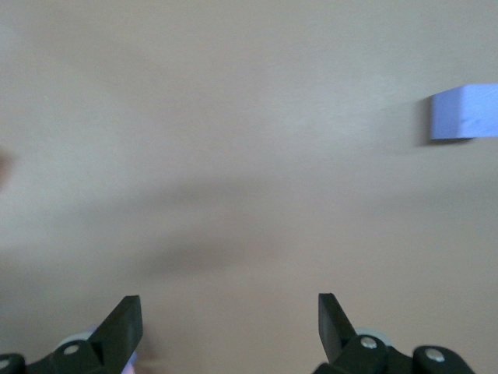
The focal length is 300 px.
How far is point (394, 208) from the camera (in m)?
0.418
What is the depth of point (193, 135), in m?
0.415
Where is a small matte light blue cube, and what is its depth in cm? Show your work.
Position in the image: (465, 109)
Edge pixels: (464, 86), (464, 138)
Apparent size = 138 − 86 = 52 px
Actual size ≈ 5.9 cm
Distance from the camera = focal length × actual size / apparent size = 300 × 5.9 / 52 = 34.0 cm
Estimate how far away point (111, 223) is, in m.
0.433
